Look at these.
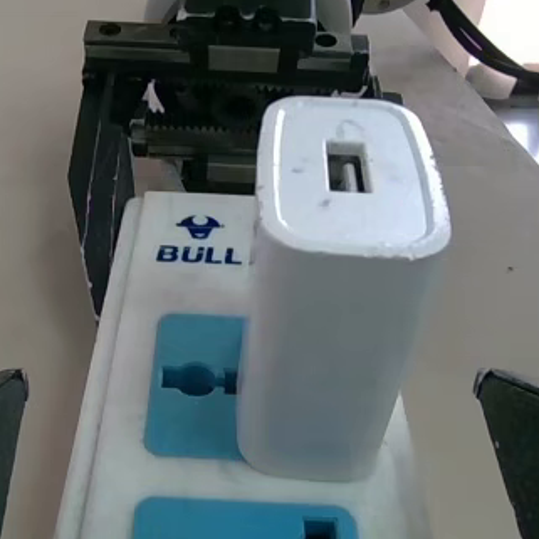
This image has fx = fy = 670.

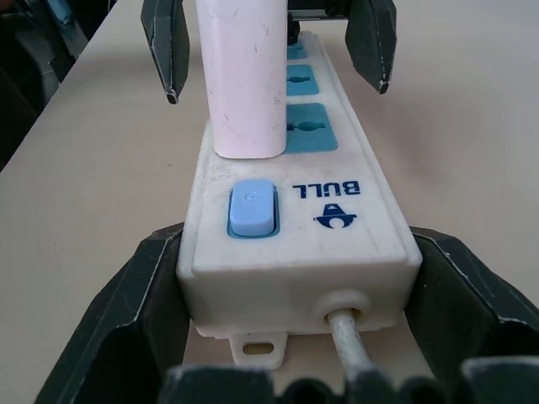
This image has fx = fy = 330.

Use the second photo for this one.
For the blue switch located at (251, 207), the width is 11 millimeters.
